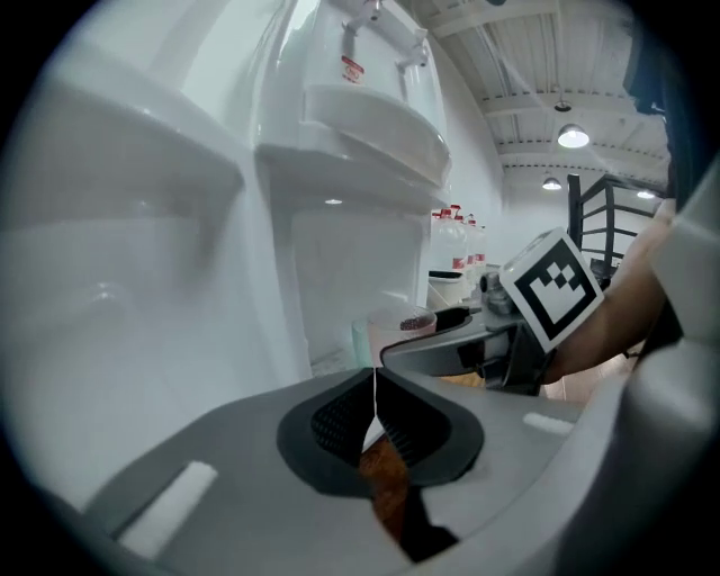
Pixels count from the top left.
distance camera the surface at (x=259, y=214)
Relative to the camera, the surface at (x=259, y=214) sits at a depth of 91 millimeters.
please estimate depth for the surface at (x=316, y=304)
The z-distance from the camera to the surface at (x=316, y=304) is 351 millimeters.
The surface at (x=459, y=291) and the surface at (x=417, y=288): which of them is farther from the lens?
From the camera's viewpoint, the farther of the surface at (x=459, y=291) and the surface at (x=417, y=288) is the surface at (x=459, y=291).
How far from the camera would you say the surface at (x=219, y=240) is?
In this image, the depth of the surface at (x=219, y=240) is roughly 74 millimeters.
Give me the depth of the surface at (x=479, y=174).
The surface at (x=479, y=174) is at a depth of 1766 millimeters.
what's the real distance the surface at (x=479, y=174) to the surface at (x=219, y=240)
From the surface at (x=479, y=174) to the surface at (x=219, y=240) it is 2790 millimeters.
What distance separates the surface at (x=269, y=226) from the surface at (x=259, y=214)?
A straight line from the surface at (x=269, y=226) to the surface at (x=259, y=214) would be 13 millimeters long.
